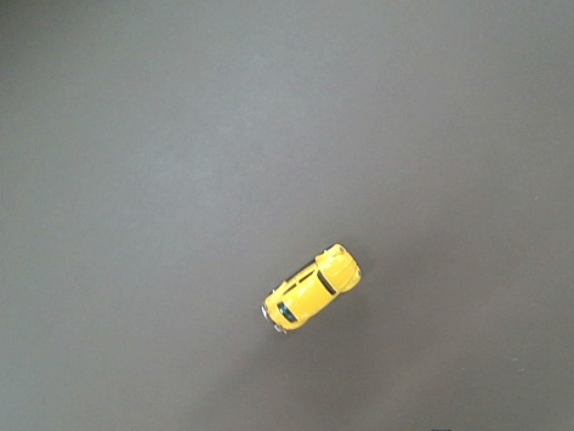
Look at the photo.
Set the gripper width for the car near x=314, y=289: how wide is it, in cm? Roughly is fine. 4cm.
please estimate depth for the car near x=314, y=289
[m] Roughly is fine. 0.48m.
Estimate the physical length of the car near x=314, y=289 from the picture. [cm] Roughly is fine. 11cm.
